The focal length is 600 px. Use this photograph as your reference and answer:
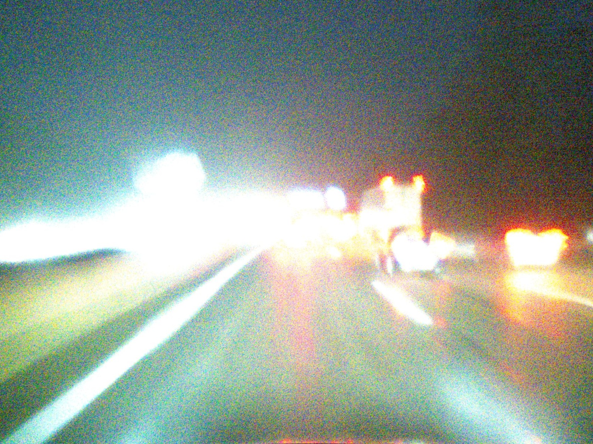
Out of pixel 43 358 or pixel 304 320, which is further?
pixel 304 320

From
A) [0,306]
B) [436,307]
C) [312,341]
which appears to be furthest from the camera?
[436,307]

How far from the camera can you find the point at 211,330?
848 cm

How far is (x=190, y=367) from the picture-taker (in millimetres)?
6261

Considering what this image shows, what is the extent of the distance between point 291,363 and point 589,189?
168ft

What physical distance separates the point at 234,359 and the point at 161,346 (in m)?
1.35

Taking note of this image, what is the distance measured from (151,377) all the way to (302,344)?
2071 millimetres

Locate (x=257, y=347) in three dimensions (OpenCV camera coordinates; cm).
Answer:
(-47, 147, 736)

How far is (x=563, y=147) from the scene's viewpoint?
6165cm

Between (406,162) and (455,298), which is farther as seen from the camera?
(406,162)

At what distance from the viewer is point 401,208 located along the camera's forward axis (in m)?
41.0

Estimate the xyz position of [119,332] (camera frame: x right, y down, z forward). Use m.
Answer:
(-2.43, 1.45, 8.27)

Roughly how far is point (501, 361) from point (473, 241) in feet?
30.4

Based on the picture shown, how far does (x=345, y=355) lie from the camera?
22.8 ft

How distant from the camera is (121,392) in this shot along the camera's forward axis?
5.48 metres

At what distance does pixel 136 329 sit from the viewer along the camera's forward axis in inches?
335

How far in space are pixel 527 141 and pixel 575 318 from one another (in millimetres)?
45025

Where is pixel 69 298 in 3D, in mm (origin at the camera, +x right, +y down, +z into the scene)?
(-2952, 951, 7873)

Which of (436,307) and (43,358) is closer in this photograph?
(43,358)

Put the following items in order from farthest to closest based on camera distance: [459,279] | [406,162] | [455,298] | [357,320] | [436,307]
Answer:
[406,162], [459,279], [455,298], [436,307], [357,320]

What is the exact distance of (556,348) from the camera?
743 centimetres

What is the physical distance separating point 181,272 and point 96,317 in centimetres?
660

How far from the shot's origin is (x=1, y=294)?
20.2ft
